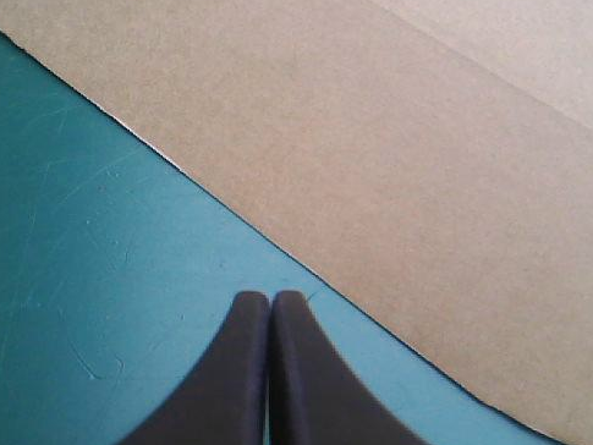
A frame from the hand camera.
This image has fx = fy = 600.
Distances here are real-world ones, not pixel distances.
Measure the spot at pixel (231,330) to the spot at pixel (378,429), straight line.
Looks like 3.3 centimeters.
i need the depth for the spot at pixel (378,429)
The spot at pixel (378,429) sits about 7.6 centimeters away.
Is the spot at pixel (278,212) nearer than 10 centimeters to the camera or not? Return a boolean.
False
